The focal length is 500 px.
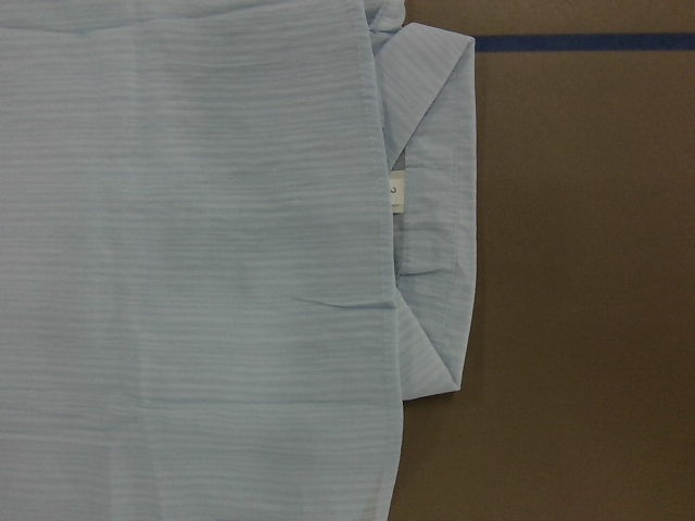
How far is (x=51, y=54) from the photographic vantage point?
1.057 feet

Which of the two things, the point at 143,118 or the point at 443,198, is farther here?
the point at 143,118

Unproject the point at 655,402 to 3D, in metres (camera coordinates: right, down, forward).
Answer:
(0.167, 0.078, 0.273)

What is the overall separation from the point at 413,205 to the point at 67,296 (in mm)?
221

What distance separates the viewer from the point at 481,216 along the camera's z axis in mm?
288

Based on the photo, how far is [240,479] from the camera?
0.292 meters

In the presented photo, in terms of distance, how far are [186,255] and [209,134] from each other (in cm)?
7.5

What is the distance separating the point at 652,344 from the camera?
274 mm

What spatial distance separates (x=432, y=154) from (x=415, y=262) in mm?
63

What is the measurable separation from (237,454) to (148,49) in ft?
0.829

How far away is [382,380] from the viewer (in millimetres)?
285

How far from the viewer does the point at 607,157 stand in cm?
28.0

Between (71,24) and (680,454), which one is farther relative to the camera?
(71,24)

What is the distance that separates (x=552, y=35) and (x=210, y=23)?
0.668 feet

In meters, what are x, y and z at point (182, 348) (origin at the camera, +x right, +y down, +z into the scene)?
(-0.100, 0.054, 0.303)

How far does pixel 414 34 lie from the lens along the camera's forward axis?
0.956ft

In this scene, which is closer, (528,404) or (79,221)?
(528,404)

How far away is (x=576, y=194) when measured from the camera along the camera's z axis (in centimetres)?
28.2

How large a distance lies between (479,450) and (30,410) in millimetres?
274

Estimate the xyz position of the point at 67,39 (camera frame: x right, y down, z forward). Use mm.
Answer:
(-180, -141, 321)

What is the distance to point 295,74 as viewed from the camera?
0.987 ft
